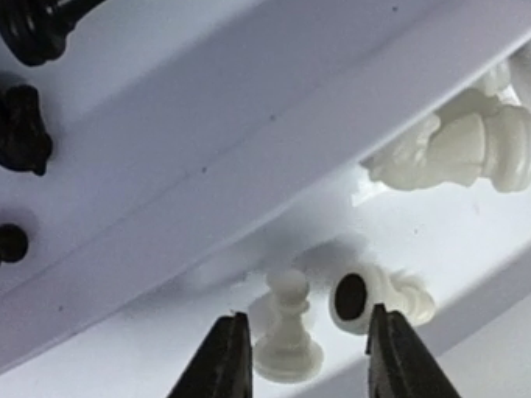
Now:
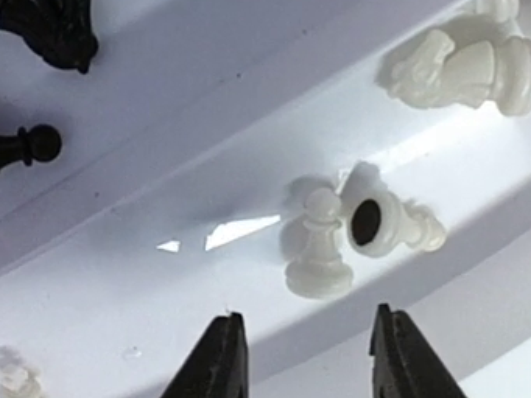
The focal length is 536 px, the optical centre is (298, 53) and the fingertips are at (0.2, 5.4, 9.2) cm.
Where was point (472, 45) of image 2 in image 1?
[459, 119]
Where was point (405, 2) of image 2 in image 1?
[388, 82]
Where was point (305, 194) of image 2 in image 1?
[274, 275]
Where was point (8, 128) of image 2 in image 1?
out of view
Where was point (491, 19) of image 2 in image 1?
[479, 93]
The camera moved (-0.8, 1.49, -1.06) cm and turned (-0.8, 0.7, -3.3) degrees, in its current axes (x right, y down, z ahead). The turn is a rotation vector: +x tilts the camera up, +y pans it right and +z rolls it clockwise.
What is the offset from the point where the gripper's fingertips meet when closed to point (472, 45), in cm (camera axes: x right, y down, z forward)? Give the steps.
In image 1: (459, 119)
Lens distortion: small
Without the rotation = (459, 119) rotated by (0.8, -0.7, 3.3) degrees = (448, 120)
Shift in y = 120 - 45 = 75 px
Pixels from centre = 120 - 53 = 67 px
Depth = (focal length * move down - pixels from centre * move ahead) / shift = (536 * 1.49 - 67 * (-1.06)) / 75 = (798.64 - (-71.02)) / 75 = 869.66 / 75 = 11.6 cm
Right of the camera = (x - centre x) * depth / focal length = (472 - 298) * 11.6 / 536 = 3.8 cm
Down from the camera = (y - centre y) * depth / focal length = (45 - 53) * 11.6 / 536 = -0.2 cm
From the fingertips = (right, down, depth) - fingertips = (3.8, -0.2, 11.6) - (0.2, 5.4, 9.2) = (3.6, -5.6, 2.4) cm
Would closing now pinch that exact spot? no
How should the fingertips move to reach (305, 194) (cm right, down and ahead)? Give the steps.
In image 1: (274, 275)
Lens distortion: too large to triangulate
Estimated depth ~ 12.0 cm
Right of the camera = (x - centre x) * depth / focal length = (305 - 298) * 12.0 / 536 = 0.2 cm
Down from the camera = (y - centre y) * depth / focal length = (194 - 53) * 12.0 / 536 = 3.2 cm
From the fingertips = (right, down, depth) - fingertips = (0.2, 3.2, 12.0) - (0.2, 5.4, 9.2) = (0.0, -2.2, 2.8) cm
Would closing now pinch that exact spot? no
